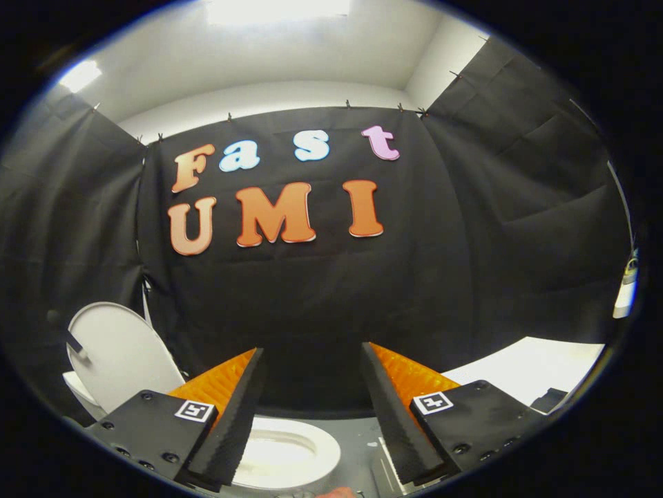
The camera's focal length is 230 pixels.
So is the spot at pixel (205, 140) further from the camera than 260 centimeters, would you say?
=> No
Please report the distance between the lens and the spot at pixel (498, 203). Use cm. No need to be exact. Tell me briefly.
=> I'd say 96 centimeters.
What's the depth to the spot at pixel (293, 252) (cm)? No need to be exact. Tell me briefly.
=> It's 104 centimeters away.
